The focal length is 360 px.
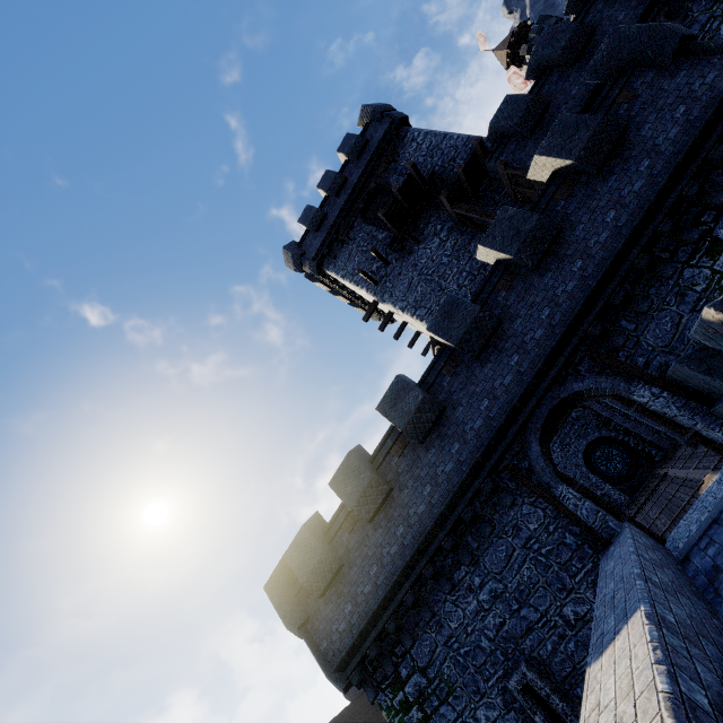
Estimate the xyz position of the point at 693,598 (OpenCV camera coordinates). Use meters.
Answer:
(4.48, 3.20, 4.89)

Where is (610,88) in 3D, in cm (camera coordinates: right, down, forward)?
(719, -787, 1043)

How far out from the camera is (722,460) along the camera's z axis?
9.74m

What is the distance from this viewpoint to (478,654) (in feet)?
30.7

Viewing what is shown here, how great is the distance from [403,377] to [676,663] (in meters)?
9.16

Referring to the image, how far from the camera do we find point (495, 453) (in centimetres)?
989

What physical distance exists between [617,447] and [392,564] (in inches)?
827

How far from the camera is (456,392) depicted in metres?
10.8

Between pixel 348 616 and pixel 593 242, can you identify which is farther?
pixel 348 616

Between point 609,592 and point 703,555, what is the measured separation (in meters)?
3.10

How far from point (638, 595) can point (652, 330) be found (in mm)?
7444

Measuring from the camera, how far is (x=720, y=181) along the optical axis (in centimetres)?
886

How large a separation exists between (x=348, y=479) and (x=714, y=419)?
9.22 m

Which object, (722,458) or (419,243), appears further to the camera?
(419,243)

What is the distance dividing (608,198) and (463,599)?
1153cm

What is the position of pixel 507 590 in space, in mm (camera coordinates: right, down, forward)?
(3772, 5898, 9320)

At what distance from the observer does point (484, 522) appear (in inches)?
390

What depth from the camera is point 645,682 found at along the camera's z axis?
92.8 inches

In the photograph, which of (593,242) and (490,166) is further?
(490,166)

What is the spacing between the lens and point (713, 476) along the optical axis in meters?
9.34

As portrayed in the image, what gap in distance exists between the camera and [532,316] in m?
10.1

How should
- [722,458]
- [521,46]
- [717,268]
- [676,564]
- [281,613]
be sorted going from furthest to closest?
[521,46] > [281,613] > [722,458] > [717,268] > [676,564]

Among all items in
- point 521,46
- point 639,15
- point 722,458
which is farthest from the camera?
point 521,46
